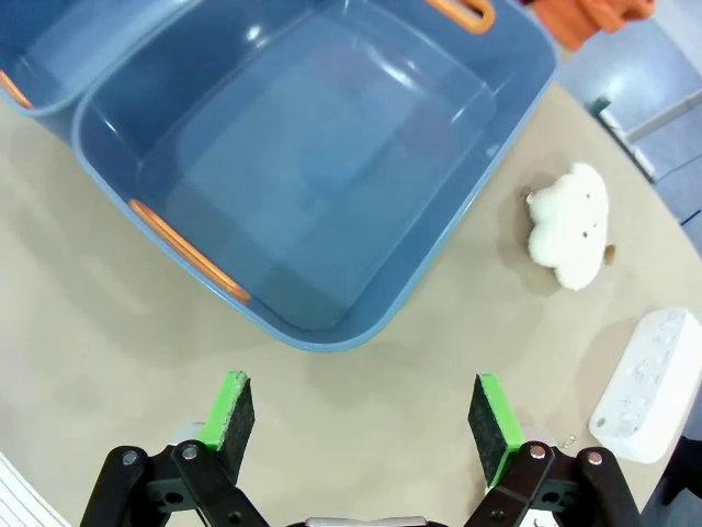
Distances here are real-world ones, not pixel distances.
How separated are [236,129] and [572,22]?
45.0 cm

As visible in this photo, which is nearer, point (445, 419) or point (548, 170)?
point (445, 419)

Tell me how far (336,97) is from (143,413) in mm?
271

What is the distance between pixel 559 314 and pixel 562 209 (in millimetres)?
88

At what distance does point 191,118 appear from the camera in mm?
264

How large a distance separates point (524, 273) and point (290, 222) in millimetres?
185

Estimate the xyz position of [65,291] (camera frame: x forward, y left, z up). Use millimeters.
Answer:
(236, 210, -15)

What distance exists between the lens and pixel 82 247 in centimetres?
24.2

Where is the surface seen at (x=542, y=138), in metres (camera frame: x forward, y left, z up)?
(0.318, -0.172, 0.120)

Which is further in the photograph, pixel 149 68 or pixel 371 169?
pixel 371 169

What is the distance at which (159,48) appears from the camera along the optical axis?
0.189 metres

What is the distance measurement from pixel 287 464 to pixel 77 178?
26.3 centimetres

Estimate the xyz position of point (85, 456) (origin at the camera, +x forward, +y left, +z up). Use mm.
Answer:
(221, 197, -136)

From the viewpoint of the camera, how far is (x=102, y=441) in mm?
226

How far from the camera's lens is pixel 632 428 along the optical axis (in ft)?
0.784

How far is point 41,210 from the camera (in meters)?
0.239

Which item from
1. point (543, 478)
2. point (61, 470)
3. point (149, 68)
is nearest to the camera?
point (543, 478)

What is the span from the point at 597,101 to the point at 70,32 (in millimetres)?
1968

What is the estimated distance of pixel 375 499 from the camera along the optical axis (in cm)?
25.3

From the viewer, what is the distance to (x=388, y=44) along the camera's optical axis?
299mm

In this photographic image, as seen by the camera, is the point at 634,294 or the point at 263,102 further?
the point at 634,294

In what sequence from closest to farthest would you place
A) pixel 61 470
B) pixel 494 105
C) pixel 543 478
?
pixel 543 478 → pixel 61 470 → pixel 494 105

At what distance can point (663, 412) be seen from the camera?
0.230 meters
